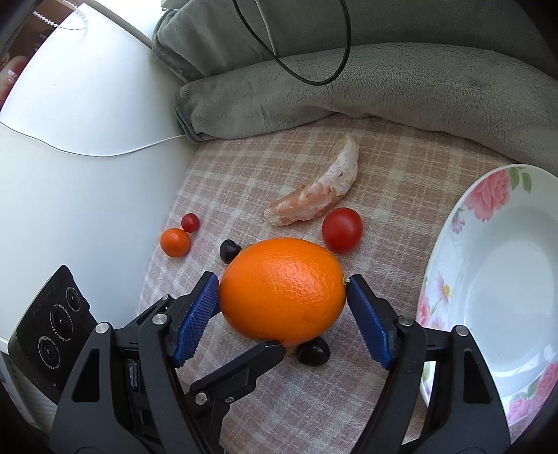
(1) How broad is the red tomato at 341,227?
Solution: around 3.0 cm
(2) How far is it from the red tomato at 341,227 over to the big orange at 281,290?
Solution: around 6.9 cm
(3) Please identify which of the big orange at 281,290 and the dark cherry at 314,352 is nearest the camera.
Solution: the big orange
